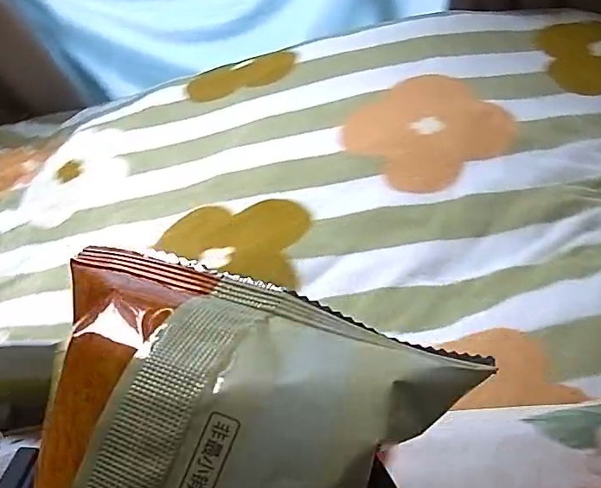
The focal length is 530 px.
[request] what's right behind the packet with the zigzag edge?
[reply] The striped fabric with big flowers on it is behind the packet.
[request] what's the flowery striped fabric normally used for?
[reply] covering a bed
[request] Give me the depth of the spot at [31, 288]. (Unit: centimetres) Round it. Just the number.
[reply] 86
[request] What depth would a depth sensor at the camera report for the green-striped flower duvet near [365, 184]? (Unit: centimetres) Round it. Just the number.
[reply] 78
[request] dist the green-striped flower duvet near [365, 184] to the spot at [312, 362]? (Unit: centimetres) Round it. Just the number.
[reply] 71
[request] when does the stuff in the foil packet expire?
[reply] can't tell from the photo
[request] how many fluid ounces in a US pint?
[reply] 16 fl oz
